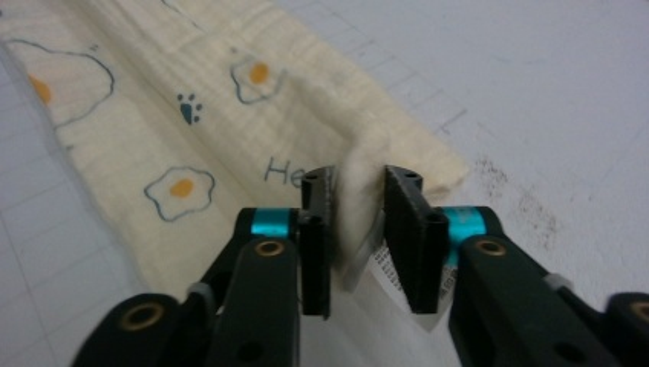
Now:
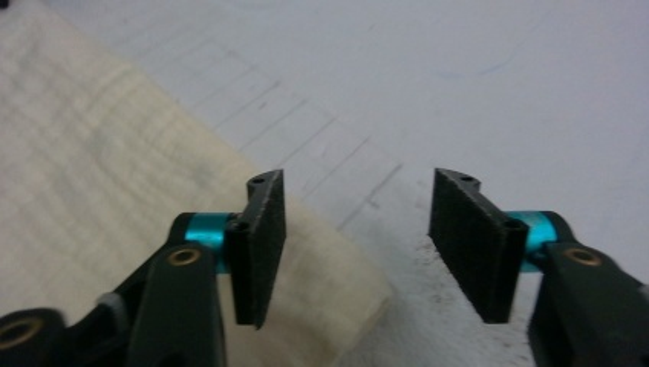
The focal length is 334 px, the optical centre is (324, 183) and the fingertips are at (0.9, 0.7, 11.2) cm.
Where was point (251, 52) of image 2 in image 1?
[352, 16]
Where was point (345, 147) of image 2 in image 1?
[424, 92]
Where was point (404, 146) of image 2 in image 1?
[468, 99]
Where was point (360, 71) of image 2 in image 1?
[435, 44]
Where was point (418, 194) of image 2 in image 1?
[478, 131]
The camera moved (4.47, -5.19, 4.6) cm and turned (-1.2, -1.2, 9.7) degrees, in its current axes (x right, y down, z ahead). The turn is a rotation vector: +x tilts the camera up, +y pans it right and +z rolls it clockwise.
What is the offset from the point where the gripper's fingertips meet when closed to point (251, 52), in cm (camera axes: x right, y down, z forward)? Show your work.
Match in image 1: (352, 16)
Lens distortion: small
Without the rotation = (352, 16) rotated by (1.2, 1.2, -9.7) degrees = (330, 4)
Disparity in x = 330 - 251 = 79 px
Pixels from centre = 330 - 324 = 6 px
Depth = (focal length * move right - pixels from centre * move ahead) / disparity = (334 * 4.47 - 6 * 4.6) / 79 = (1492.98 - 27.6) / 79 = 1465.38 / 79 = 18.5 cm
Right of the camera = (x - centre x) * depth / focal length = (251 - 324) * 18.5 / 334 = -4.0 cm
Down from the camera = (y - centre y) * depth / focal length = (52 - 183) * 18.5 / 334 = -7.3 cm
Offset = (right, down, depth) - fingertips = (-4.0, -7.3, 18.5) - (0.9, 0.7, 11.2) = (-4.9, -8.0, 7.3) cm
If I closed now, would that point be between the fingertips? no
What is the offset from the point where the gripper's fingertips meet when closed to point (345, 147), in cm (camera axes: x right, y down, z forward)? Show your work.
Match in image 1: (424, 92)
Lens distortion: small
Without the rotation = (424, 92) rotated by (1.2, 1.2, -9.7) degrees = (415, 68)
Disparity in y = 68 - 147 = -79 px
Pixels from centre = 68 - 183 = -115 px
Depth = (focal length * move down - pixels from centre * move ahead) / disparity = (334 * (-5.19) - (-115) * 4.6) / (-79) = (-1733.46 - (-529)) / (-79) = -1204.46 / (-79) = 15.2 cm
Right of the camera = (x - centre x) * depth / focal length = (345 - 324) * 15.2 / 334 = 1.0 cm
Down from the camera = (y - centre y) * depth / focal length = (147 - 183) * 15.2 / 334 = -1.6 cm
Offset = (right, down, depth) - fingertips = (1.0, -1.6, 15.2) - (0.9, 0.7, 11.2) = (0.1, -2.3, 4.0) cm
If I closed now, would that point be between the fingertips? no
